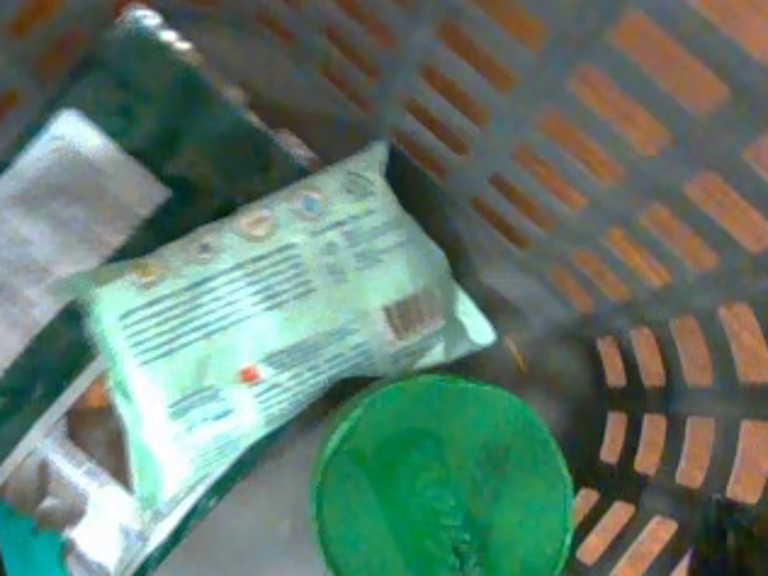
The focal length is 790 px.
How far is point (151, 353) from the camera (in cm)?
23.7
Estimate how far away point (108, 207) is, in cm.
27.5
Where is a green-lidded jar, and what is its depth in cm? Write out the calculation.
Location: (443, 480)
Edges: (314, 509), (569, 509)
Size in the image = 569 − 314 = 255 px
Real size ≈ 6.2 cm
Depth = focal length × real size ÷ size in the image = 790 × 6.2 ÷ 255 = 19.2 cm
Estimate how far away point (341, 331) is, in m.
0.25
